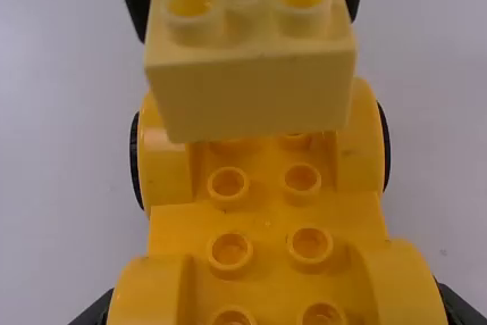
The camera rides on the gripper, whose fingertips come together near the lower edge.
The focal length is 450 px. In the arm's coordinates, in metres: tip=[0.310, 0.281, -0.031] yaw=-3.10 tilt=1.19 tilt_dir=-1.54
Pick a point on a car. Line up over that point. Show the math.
Car: pixel (268, 217)
Going straight down, the gripper lands at: (280, 311)
Offset right in the picture ~ -0.002 m
Offset up in the picture ~ 0.017 m
Picture right, in the arm's axes = (cos(yaw), sin(yaw)) = (cos(-3.10), sin(-3.10)) = (-0.999, -0.042)
Picture up, in the arm's axes = (-sin(yaw), cos(yaw)) = (0.042, -0.999)
Move = offset right * picture right + offset up * picture up = -0.002 * (-0.999, -0.042) + 0.017 * (0.042, -0.999) = (0.003, -0.017) m
Goal = tip + move = (0.310, 0.281) + (0.003, -0.017) = (0.313, 0.264) m
Length of the move = sqrt(0.003**2 + (-0.017)**2) = 0.017 m
Lined up already (within 0.02 m)? 0.017 < 0.02, so yes
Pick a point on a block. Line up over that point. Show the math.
Block: pixel (253, 88)
Going straight down, the gripper lands at: (280, 311)
Offset right in the picture ~ -0.005 m
Offset up in the picture ~ 0.018 m
Picture right, in the arm's axes = (cos(yaw), sin(yaw)) = (cos(-3.10), sin(-3.10)) = (-0.999, -0.042)
Picture up, in the arm's axes = (-sin(yaw), cos(yaw)) = (0.042, -0.999)
Move = offset right * picture right + offset up * picture up = -0.005 * (-0.999, -0.042) + 0.018 * (0.042, -0.999) = (0.006, -0.018) m
Goal = tip + move = (0.310, 0.281) + (0.006, -0.018) = (0.316, 0.263) m
Length of the move = sqrt(0.006**2 + (-0.018)**2) = 0.019 m
Lined up already (within 0.02 m)? 0.019 < 0.02, so yes
